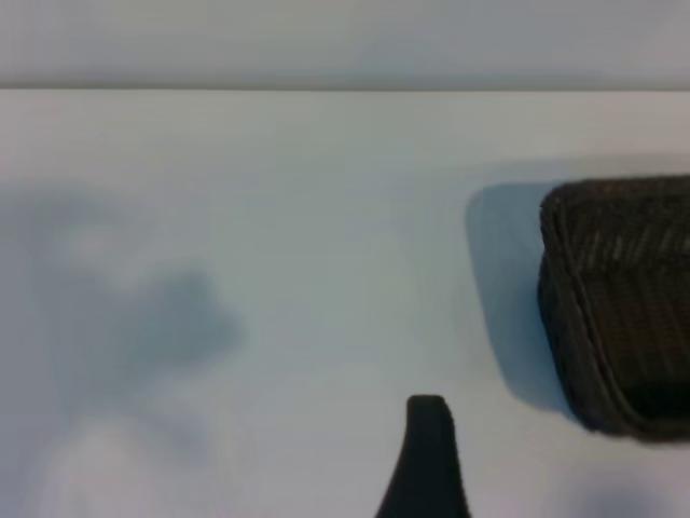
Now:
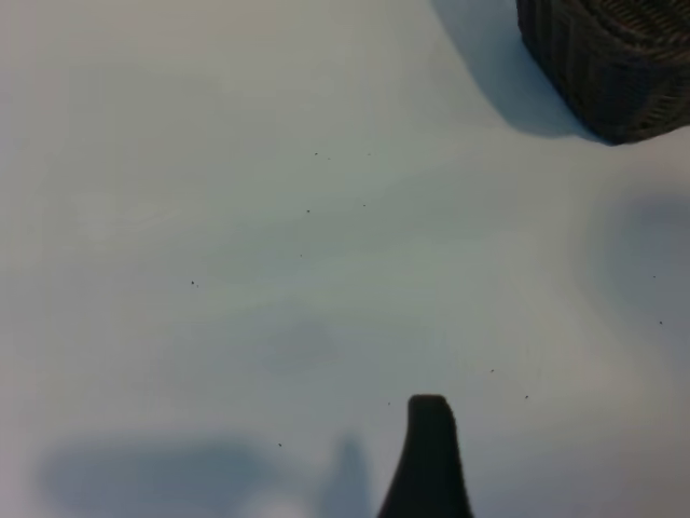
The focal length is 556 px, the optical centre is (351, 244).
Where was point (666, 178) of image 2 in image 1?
[622, 480]
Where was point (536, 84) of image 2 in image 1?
[541, 344]
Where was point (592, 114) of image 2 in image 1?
[580, 410]
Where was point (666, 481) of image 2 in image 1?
out of view
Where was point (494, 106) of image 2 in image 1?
[499, 360]
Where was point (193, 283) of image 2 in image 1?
out of view
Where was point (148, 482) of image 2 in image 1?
out of view
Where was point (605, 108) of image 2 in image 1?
[592, 417]
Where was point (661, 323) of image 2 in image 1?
out of view
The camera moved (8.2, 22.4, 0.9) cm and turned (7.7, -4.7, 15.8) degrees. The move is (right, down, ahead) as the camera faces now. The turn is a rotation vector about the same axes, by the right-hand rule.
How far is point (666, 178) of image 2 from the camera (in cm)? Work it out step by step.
In image 1: (622, 480)
Lens distortion: small
With the camera's turn undone = (622, 480) rotated by (-7.7, 4.7, -15.8) degrees = (772, 486)
Disparity in y = 486 − 178 = 308 px
Pixels from centre = 486 − 244 = 242 px
Depth = (focal length × move down − pixels from centre × move ahead) ÷ disparity = (556 × 22.4 − 242 × 0.9) ÷ 308 = (12454.4 − 217.8) ÷ 308 = 12236.6 ÷ 308 = 39.7 cm
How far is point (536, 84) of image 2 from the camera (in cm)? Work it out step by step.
In image 1: (541, 344)
Lens distortion: small
With the camera's turn undone = (541, 344) rotated by (-7.7, 4.7, -15.8) degrees = (631, 361)
Disparity in y = 361 − 84 = 277 px
Pixels from centre = 361 − 244 = 117 px
Depth = (focal length × move down − pixels from centre × move ahead) ÷ disparity = (556 × 22.4 − 117 × 0.9) ÷ 277 = (12454.4 − 105.3) ÷ 277 = 12349.1 ÷ 277 = 44.6 cm
